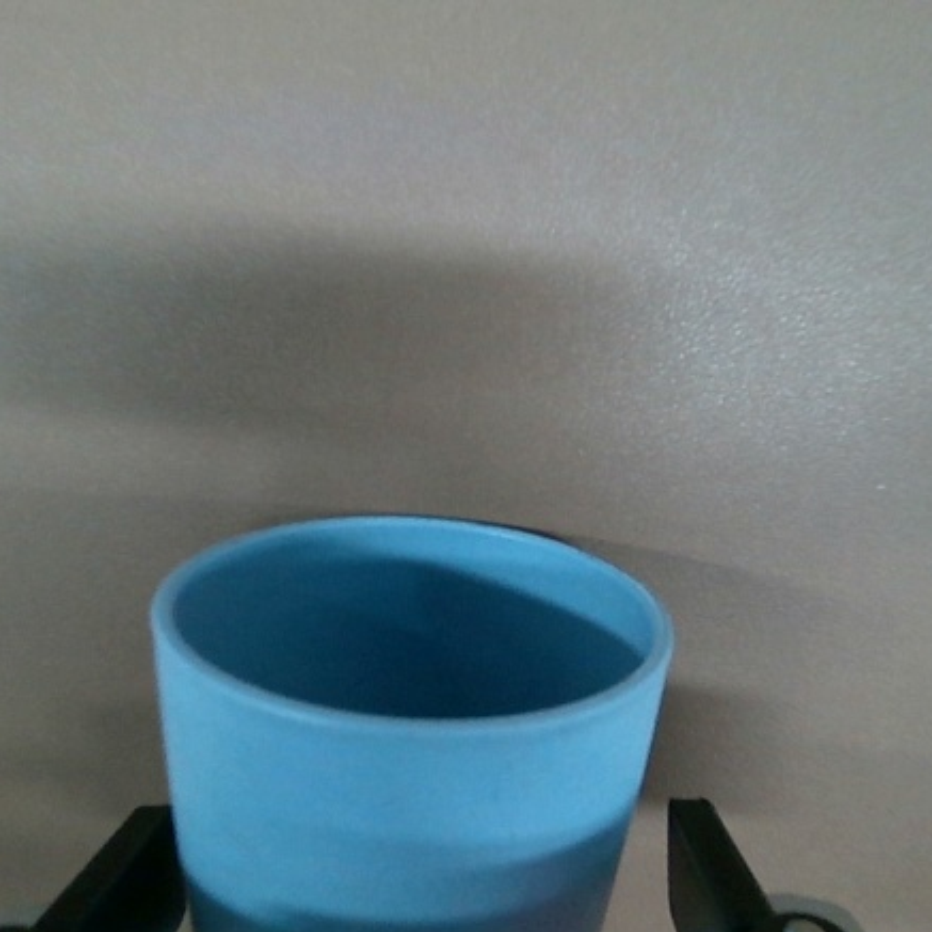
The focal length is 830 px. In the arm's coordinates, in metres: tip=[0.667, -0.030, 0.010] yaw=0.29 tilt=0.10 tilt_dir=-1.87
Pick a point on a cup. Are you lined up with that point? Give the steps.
Cup: pixel (412, 702)
Going straight down, the gripper lands at: (426, 815)
Gap right in the picture ≈ -0.003 m
Gap up in the picture ≈ 0.020 m
Picture right, in the arm's axes = (cos(yaw), sin(yaw)) = (cos(0.29), sin(0.29)) = (0.958, 0.286)
Picture up, in the arm's axes = (-sin(yaw), cos(yaw)) = (-0.286, 0.958)
Move = gap right × picture right + gap up × picture up = -0.003 × (0.958, 0.286) + 0.020 × (-0.286, 0.958) = (-0.009, 0.018) m
New position = tip + move = (0.667, -0.030) + (-0.009, 0.018) = (0.658, -0.012) m
Length of the move = √((-0.009)² + 0.018²) = 0.02012 m
Lined up (within 0.02 m)? 0.02012 ≥ 0.02, so no
